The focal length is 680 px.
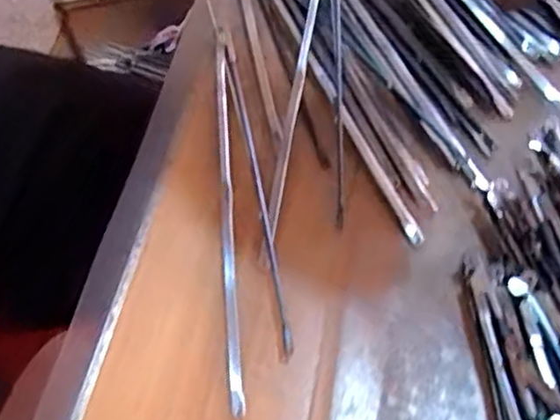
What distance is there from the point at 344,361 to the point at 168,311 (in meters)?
0.072

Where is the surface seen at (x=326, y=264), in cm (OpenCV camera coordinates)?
(1.9, 2.3, 28.3)

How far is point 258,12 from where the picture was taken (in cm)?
34.3

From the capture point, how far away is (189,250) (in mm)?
284

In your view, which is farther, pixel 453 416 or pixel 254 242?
pixel 254 242

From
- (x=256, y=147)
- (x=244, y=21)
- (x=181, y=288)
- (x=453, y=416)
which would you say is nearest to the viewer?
(x=453, y=416)

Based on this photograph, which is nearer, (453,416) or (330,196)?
(453,416)

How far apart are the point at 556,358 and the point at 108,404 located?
165mm

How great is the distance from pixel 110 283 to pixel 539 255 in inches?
6.71

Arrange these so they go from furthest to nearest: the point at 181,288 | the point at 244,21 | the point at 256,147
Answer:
the point at 244,21, the point at 256,147, the point at 181,288

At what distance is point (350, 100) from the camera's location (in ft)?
1.030

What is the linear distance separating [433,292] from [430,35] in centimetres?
13.2

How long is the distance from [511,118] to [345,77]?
0.080m

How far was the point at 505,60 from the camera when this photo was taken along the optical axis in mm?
322

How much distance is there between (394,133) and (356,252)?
60mm

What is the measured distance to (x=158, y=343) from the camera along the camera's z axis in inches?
10.37

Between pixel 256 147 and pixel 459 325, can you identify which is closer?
pixel 459 325

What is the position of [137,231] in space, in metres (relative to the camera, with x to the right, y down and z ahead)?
(-0.060, 0.009, 0.286)

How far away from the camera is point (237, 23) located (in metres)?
0.344

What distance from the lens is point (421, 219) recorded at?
29.1 cm

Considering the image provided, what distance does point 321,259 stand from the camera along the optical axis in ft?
0.931

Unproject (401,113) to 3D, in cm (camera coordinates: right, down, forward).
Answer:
(5.6, -4.5, 31.2)

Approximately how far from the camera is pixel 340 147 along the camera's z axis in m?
0.303
